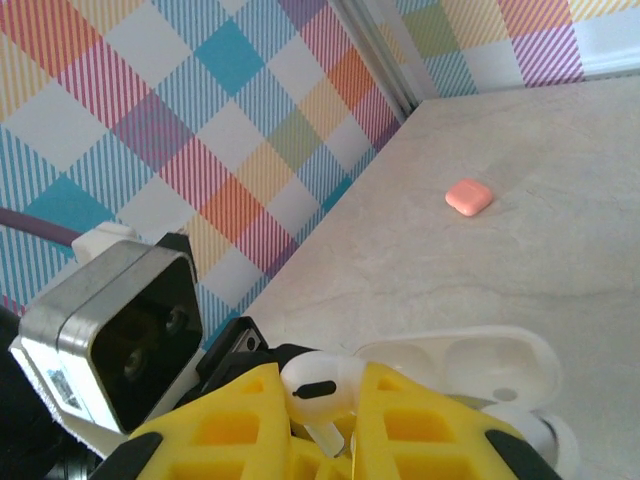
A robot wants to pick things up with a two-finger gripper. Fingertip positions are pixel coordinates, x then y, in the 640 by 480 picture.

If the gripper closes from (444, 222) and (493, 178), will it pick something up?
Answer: Yes

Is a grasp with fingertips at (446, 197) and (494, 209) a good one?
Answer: Yes

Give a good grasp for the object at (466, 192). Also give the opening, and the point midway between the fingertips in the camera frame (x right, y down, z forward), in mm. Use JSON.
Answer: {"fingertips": [[451, 216], [490, 185]], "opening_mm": 65, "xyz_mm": [204, -53, 514]}

